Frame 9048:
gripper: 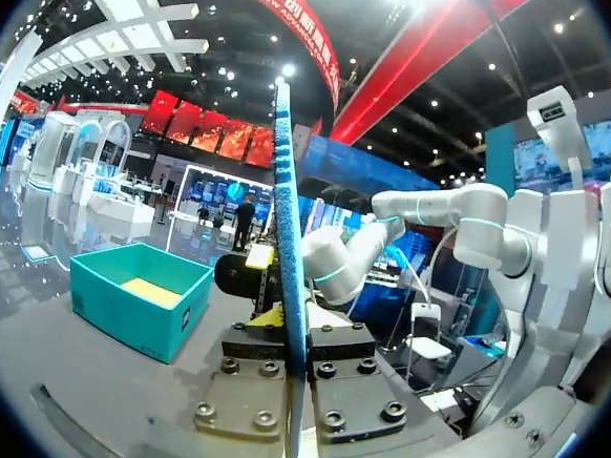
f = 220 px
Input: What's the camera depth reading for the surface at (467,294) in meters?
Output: approximately 1.77 m
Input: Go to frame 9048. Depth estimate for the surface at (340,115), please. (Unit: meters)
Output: approximately 5.37 m
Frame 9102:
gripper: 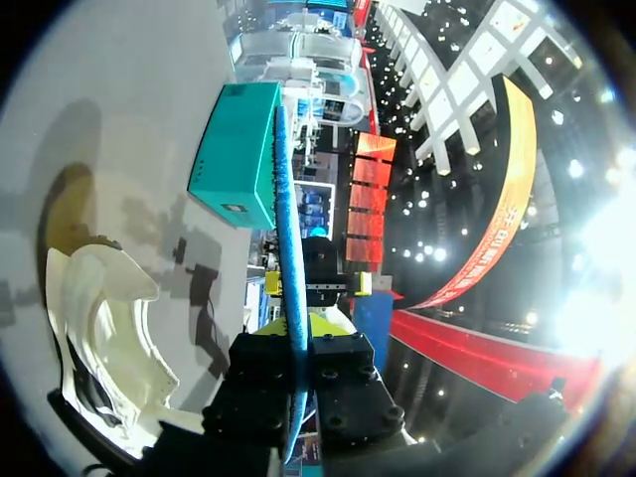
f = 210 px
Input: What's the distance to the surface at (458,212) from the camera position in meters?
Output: approximately 4.24 m
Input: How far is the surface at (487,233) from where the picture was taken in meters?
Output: approximately 3.19 m
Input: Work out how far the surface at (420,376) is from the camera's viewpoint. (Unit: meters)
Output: approximately 4.12 m
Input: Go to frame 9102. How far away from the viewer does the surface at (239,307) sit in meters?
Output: approximately 0.83 m
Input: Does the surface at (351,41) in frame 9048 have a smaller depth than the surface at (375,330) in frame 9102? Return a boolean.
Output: false
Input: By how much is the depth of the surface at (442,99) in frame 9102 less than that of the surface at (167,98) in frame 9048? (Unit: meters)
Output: 1.20 m
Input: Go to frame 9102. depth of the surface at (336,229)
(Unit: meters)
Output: approximately 6.79 m
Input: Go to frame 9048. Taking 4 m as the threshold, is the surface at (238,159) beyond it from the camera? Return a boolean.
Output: true
